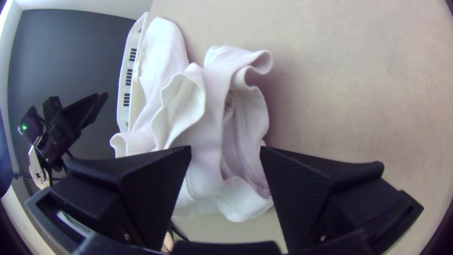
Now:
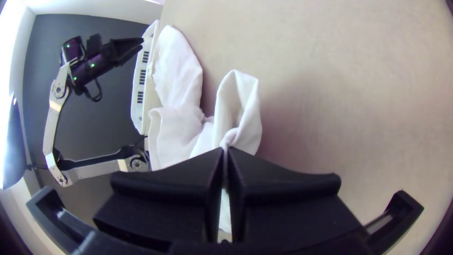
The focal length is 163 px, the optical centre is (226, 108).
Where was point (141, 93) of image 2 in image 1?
[127, 95]
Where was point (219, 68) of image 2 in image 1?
hidden
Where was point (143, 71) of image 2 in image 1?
[129, 70]
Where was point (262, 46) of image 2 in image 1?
[311, 49]
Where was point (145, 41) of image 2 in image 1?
[132, 38]
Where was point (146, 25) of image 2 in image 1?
[134, 20]
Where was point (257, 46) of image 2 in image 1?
[304, 48]
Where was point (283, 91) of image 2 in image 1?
[348, 122]
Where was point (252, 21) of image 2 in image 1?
[290, 11]
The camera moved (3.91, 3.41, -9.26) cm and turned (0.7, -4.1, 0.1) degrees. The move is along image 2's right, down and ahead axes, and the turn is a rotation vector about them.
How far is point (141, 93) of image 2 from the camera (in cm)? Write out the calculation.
Same point in image 1: (127, 95)
Lens distortion: too large to triangulate
Depth ≈ 98.3 cm
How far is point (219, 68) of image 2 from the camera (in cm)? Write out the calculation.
Same point in image 1: hidden, so can't triangulate
Depth ≈ 28.9 cm
